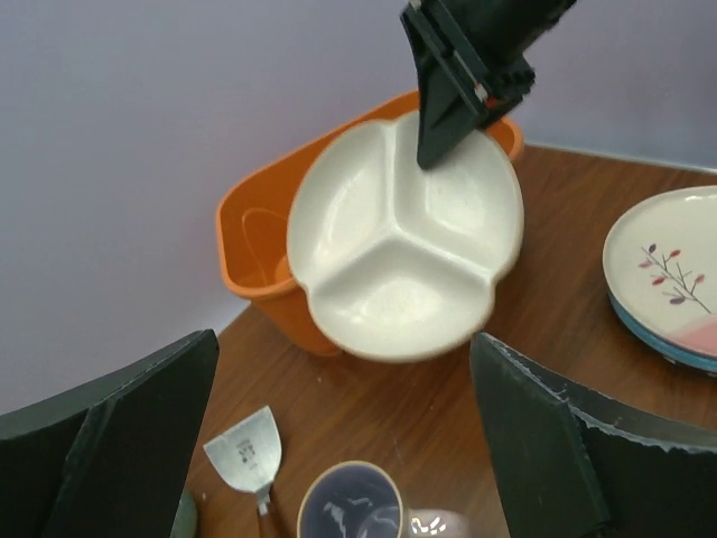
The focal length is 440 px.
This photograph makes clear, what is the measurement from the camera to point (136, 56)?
20.90 inches

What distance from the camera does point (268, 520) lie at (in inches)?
17.55

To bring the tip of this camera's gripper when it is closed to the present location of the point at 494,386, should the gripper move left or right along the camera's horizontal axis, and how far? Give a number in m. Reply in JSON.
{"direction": "right", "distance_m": 0.045}

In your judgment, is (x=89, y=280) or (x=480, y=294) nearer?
(x=480, y=294)

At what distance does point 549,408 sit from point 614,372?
421 millimetres

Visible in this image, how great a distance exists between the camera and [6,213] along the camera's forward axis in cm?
49.5

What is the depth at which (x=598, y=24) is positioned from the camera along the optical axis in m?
0.58

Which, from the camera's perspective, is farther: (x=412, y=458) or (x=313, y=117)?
(x=313, y=117)

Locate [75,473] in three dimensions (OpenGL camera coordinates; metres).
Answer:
(-0.050, -0.035, -0.075)

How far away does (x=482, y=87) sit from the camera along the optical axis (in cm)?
30.1

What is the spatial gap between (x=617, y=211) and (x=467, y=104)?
1.221 feet

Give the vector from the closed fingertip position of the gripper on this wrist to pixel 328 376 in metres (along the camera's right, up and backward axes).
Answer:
(-0.039, -0.109, -0.416)

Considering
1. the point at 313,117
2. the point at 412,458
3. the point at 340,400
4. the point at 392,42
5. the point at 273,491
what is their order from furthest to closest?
the point at 392,42, the point at 313,117, the point at 340,400, the point at 273,491, the point at 412,458

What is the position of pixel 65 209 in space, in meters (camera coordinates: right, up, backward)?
(-0.370, 0.078, -0.532)

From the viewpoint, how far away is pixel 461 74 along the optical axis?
31.1 centimetres

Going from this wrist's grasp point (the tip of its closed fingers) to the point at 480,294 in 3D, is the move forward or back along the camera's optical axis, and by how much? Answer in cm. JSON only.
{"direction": "forward", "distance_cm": 19.2}

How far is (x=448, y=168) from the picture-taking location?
365mm

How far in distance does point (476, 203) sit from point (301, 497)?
1.175ft

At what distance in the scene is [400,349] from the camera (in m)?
0.36

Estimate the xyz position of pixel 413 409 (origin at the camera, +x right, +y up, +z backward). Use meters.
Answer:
(0.055, -0.155, -0.493)

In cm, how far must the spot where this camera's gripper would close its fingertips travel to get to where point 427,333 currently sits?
22.1

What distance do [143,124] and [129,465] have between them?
57.4 cm

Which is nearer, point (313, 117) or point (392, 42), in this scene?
point (313, 117)

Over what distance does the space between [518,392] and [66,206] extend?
0.60 metres

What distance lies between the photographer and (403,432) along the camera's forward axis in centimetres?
47.9

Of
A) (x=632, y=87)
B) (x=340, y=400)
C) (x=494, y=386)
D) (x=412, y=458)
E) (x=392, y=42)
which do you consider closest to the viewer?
(x=494, y=386)

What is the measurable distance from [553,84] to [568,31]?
0.280 feet
